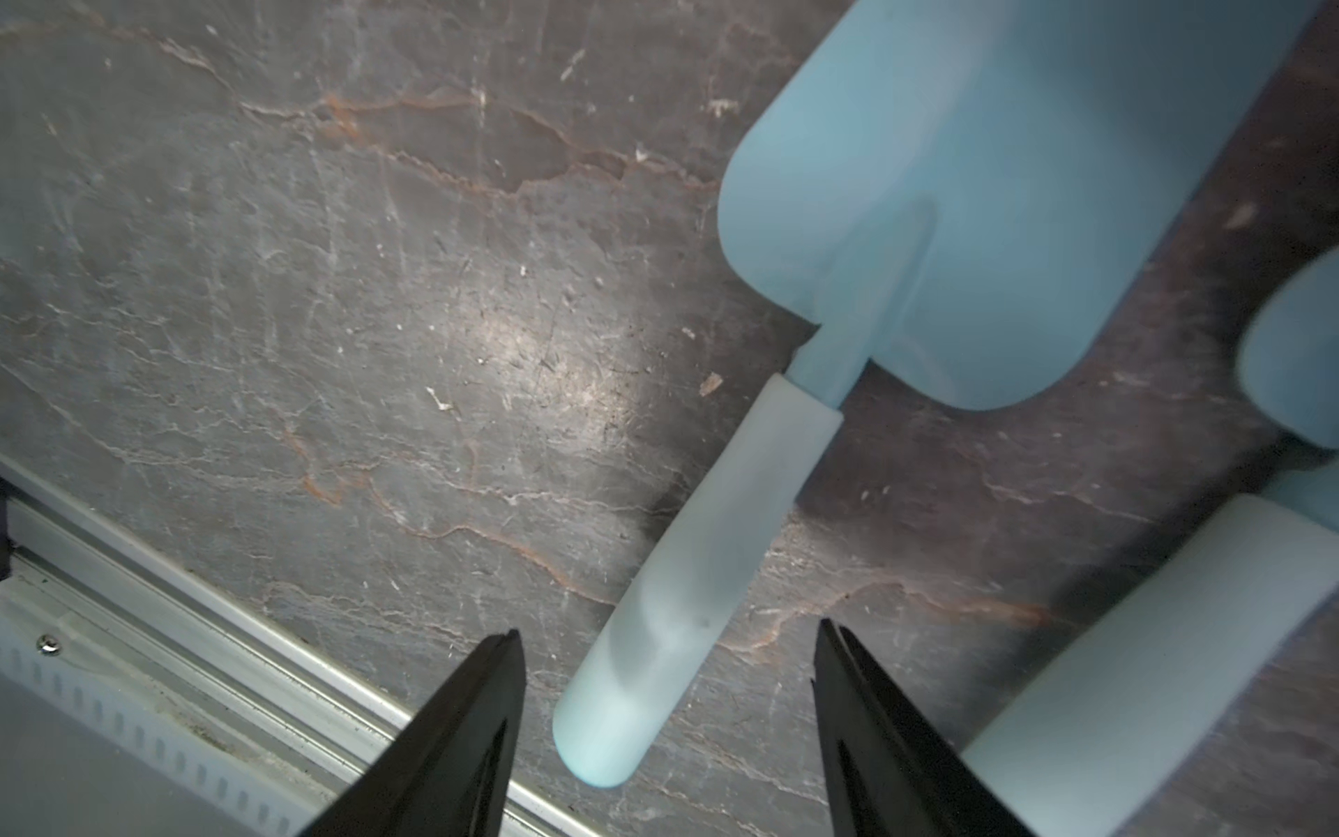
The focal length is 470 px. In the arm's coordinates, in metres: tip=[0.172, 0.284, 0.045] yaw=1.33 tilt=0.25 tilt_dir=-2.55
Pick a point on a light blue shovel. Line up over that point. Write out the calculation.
Light blue shovel: at (978, 183)
Spot straight below the gripper: (670, 641)
Gap right in the image ≈ 0.054 m
Gap up in the image ≈ 0.089 m
Image right, in the arm's axes = (cos(yaw), sin(yaw)) = (cos(1.33), sin(1.33)) = (0.238, 0.971)
Image up, in the arm's axes = (-sin(yaw), cos(yaw)) = (-0.971, 0.238)
Move = gap right × image right + gap up × image up = 0.054 × (0.238, 0.971) + 0.089 × (-0.971, 0.238) = (-0.074, 0.074) m
Goal = tip + move = (0.172, 0.284) + (-0.074, 0.074) = (0.098, 0.358) m
Length of the move = √((-0.074)² + 0.074²) = 0.105 m
Lined up to begin with (within 0.02 m)? 0.105 ≥ 0.02, so no
